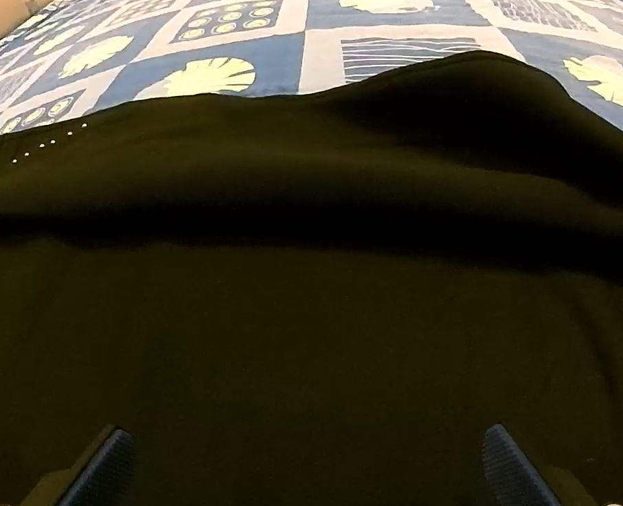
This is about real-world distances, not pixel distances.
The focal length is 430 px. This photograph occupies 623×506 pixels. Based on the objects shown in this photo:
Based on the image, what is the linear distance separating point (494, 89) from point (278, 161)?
0.395 feet

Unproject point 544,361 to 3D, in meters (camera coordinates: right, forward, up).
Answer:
(0.096, 0.153, -0.042)

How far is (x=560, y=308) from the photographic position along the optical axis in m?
0.169

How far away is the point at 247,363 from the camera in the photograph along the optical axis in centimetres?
16.9

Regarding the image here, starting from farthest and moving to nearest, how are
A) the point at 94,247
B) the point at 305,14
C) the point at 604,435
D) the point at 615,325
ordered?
the point at 305,14 > the point at 94,247 > the point at 615,325 > the point at 604,435

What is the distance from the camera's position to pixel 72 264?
21.9cm

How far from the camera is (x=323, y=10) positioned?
505mm

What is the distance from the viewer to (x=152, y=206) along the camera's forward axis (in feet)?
0.731

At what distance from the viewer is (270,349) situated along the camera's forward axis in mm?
173

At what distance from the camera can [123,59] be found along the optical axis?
0.492m

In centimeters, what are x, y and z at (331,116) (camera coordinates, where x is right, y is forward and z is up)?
(1.3, 27.5, 9.1)

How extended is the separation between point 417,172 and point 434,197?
0.051ft

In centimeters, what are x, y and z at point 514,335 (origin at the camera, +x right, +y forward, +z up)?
(8.6, 16.3, -3.3)

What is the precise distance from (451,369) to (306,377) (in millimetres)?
58

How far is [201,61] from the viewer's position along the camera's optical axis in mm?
424

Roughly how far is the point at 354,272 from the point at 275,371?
0.059 m

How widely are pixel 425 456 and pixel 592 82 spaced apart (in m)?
0.386

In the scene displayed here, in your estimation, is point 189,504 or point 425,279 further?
point 425,279

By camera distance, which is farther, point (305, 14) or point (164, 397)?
point (305, 14)

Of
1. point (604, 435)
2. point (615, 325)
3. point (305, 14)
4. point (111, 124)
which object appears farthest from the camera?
point (305, 14)

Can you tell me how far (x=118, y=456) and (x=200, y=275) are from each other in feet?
0.385

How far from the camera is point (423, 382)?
0.156 meters
